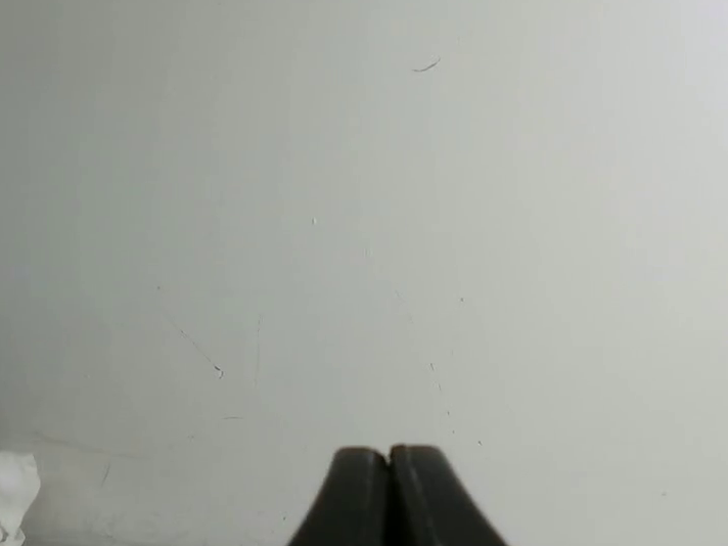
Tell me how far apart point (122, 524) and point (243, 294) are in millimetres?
251

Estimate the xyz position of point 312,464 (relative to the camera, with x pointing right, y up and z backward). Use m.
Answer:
(-0.045, -0.168, -0.810)

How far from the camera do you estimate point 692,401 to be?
2.374 feet

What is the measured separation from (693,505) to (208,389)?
41.9 centimetres

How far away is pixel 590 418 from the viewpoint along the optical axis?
74.6cm

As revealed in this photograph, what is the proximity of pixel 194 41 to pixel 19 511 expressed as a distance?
1.453 ft

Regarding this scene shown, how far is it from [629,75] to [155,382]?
486 mm

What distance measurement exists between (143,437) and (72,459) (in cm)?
8.1

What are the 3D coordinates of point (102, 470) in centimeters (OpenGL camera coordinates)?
(-24.4, -18.5, -86.9)

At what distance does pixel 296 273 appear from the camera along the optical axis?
80.1 cm

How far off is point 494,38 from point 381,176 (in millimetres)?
142

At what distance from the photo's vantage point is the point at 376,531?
92 mm

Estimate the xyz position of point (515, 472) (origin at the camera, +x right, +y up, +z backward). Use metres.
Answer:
(0.125, -0.165, -0.766)

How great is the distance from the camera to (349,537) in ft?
0.295

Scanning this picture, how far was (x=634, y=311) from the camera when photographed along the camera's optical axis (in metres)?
0.729

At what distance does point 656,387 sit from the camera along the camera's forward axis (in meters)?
0.730

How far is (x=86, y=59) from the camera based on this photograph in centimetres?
83.4

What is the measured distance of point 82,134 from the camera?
843 millimetres
